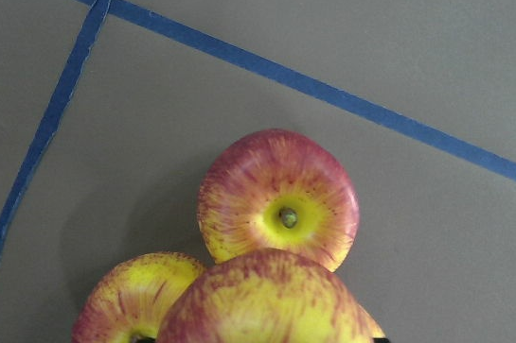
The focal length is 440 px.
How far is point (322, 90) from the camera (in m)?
0.244
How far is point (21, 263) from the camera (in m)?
0.226
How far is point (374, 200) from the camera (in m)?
0.243
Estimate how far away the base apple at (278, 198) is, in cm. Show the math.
True span ≈ 7.5 cm
Opposite edges: (198, 192), (357, 204)
Span in the image = √((357 - 198)² + (204 - 192)²) = 159 px
Depth = focal length × true span / span in the image = 440 × 7.5 / 159 = 20.8 cm
